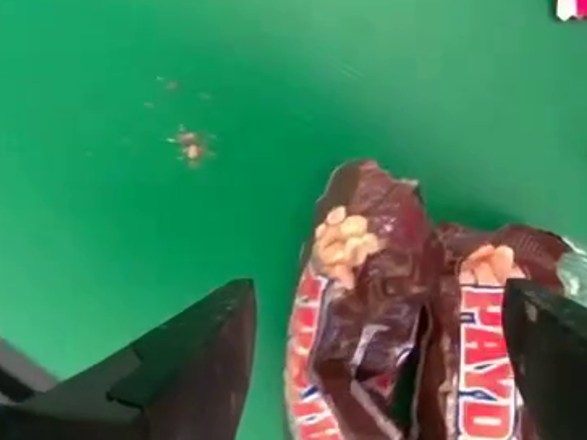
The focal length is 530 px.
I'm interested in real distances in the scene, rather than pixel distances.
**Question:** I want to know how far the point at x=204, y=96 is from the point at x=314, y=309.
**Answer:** It's about 0.060 m.

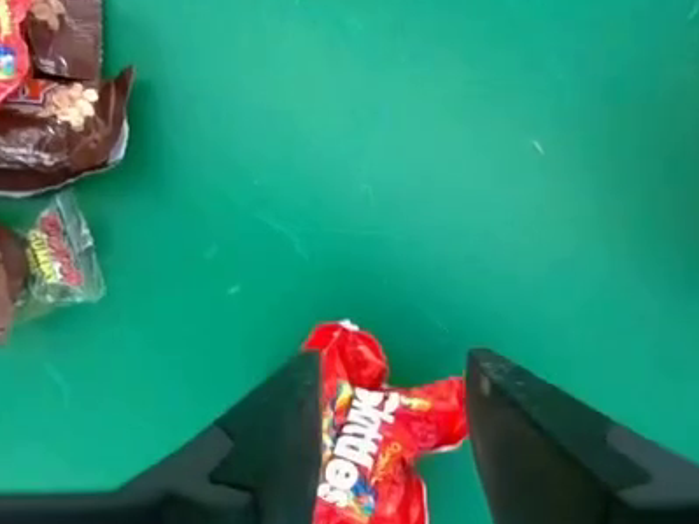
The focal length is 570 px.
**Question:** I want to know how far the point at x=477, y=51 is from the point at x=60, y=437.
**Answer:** It's about 0.198 m.

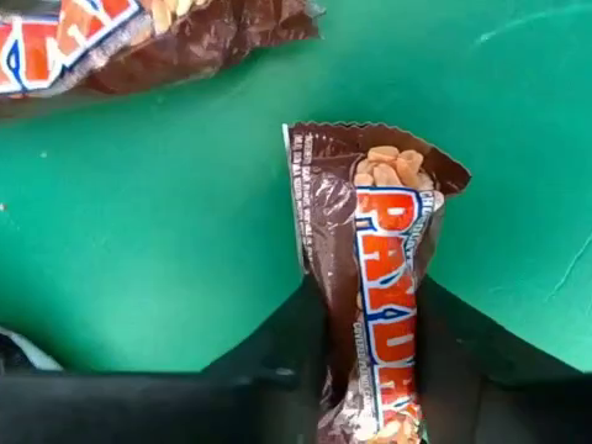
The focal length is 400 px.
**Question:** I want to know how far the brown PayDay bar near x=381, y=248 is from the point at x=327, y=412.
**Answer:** It's about 0.038 m.

